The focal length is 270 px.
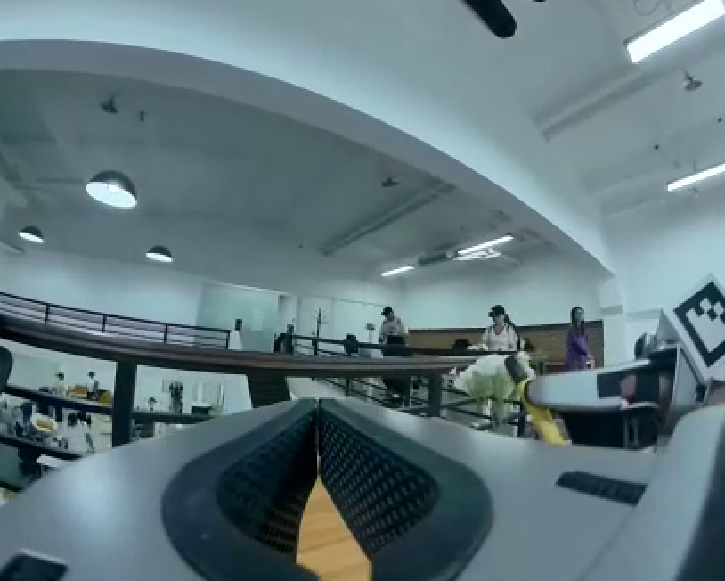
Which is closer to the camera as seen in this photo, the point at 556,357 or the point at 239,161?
the point at 239,161

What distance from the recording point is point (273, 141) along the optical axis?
308.5 cm

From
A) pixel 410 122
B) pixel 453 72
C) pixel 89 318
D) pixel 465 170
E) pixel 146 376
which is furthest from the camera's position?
pixel 146 376

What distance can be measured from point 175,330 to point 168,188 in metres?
3.361

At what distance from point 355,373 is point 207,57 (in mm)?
1421

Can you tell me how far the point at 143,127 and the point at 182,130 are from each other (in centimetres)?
52.4

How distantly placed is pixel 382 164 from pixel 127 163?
3943mm

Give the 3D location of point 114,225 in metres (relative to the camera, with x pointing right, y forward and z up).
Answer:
(-5.352, 4.275, 1.387)

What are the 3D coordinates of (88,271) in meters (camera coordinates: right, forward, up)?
(-5.965, 4.080, 0.330)

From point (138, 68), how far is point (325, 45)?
0.954 metres

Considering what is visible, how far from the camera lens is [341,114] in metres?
1.146

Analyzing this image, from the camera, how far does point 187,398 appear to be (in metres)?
5.591

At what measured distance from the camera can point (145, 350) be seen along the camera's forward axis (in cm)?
62.5

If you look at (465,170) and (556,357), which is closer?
(465,170)

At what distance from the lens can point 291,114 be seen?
111.7 cm

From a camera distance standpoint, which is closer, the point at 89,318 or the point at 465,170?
the point at 465,170

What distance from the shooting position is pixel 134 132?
7.764 ft

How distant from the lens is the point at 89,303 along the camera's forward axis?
4.112 m

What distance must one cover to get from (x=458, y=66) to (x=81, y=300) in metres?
7.620

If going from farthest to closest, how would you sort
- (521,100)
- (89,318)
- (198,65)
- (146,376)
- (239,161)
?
(146,376), (89,318), (239,161), (521,100), (198,65)

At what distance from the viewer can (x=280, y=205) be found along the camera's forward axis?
4742 mm

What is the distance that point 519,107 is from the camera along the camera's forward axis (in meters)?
2.488

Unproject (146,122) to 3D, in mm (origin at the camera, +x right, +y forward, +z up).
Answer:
(-2542, 2250, 2052)
